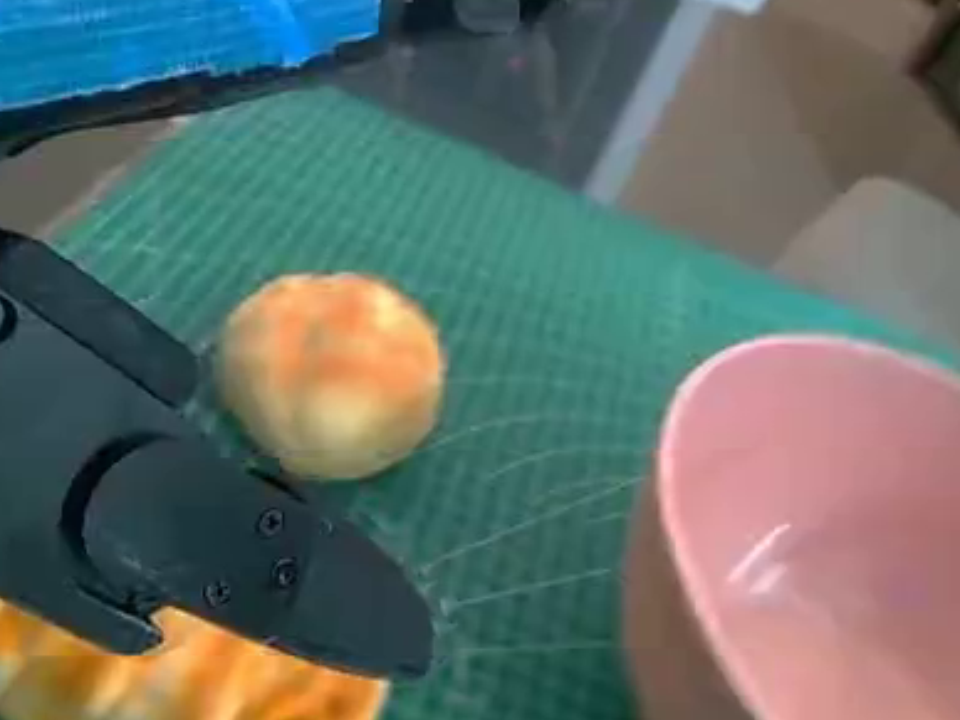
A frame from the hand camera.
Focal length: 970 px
**Let's figure out how wide the bun is.**
About 7.7 cm.

**Determine the distance from the bowl near [894, 595] to the bun near [330, 372].**
Looks like 21.2 cm.

**How far into the scene is the bowl, counting from the camera?**
Estimated at 33.4 cm.

